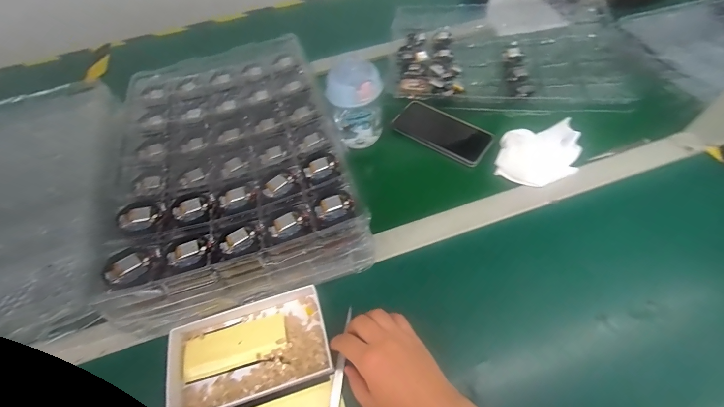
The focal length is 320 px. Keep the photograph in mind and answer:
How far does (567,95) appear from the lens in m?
0.568

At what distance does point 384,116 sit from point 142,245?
1.366 feet

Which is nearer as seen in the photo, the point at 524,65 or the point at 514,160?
the point at 514,160

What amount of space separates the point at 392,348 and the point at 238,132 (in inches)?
15.11

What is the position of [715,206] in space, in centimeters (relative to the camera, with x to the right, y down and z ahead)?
(49.3, 0.4, 44.7)

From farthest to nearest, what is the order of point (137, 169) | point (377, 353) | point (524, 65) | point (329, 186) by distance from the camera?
1. point (524, 65)
2. point (137, 169)
3. point (329, 186)
4. point (377, 353)

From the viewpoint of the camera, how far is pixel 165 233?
1.242 ft

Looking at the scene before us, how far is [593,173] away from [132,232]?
0.638 metres

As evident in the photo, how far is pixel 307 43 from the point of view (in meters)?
1.036

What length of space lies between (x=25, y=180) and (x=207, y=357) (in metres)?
0.396

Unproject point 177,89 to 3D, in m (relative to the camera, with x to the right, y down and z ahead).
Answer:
(-0.318, -0.197, 0.552)

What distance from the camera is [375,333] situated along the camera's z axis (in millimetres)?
332

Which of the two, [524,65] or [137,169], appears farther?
[524,65]

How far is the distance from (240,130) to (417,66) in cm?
37.7

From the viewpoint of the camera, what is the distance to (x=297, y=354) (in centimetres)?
37.0

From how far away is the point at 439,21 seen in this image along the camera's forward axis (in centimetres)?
74.5

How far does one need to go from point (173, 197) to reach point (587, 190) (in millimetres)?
588

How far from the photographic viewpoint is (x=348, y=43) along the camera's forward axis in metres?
1.068

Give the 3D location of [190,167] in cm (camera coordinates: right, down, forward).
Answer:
(-24.5, -5.1, 45.7)

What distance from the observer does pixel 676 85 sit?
56.5 cm

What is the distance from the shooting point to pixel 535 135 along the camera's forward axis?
0.514 metres

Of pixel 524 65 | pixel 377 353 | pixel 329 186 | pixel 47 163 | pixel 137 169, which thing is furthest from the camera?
pixel 524 65
